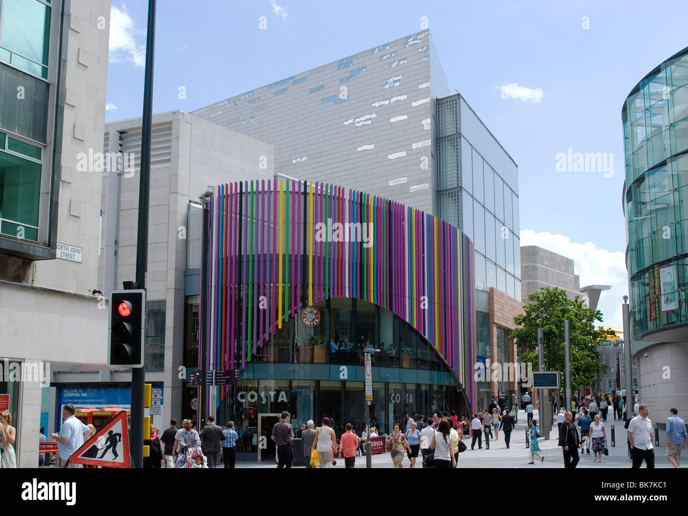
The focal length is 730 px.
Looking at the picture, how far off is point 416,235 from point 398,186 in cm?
2205

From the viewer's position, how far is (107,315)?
61.1 feet

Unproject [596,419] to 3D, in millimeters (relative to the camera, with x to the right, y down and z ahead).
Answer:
(7558, 4835, 21841)

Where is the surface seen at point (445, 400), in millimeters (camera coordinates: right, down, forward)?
(5310, 7484, 38279)

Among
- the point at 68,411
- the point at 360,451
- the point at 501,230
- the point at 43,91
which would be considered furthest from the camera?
the point at 501,230

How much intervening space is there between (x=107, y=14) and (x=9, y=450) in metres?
12.4

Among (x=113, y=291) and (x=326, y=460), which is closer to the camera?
(x=113, y=291)

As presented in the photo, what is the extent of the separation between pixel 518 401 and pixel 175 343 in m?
36.9

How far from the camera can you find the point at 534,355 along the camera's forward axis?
49.2m

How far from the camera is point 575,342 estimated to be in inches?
1910

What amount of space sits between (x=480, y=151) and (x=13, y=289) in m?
50.6

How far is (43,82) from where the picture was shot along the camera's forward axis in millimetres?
17268

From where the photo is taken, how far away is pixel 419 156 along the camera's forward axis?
57.1 metres

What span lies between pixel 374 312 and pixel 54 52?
64.7 ft

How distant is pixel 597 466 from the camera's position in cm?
2090

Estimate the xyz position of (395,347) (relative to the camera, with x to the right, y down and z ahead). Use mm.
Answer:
(2452, 4266, 34624)

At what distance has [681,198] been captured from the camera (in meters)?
31.0

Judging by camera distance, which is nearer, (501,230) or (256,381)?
(256,381)

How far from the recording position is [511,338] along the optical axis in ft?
169

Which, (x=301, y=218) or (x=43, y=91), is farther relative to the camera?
(x=301, y=218)

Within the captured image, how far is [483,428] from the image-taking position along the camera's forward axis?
34216mm

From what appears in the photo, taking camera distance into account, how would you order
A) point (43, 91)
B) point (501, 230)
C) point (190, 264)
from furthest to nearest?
point (501, 230), point (190, 264), point (43, 91)

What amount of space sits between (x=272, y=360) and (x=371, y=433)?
19.5 ft
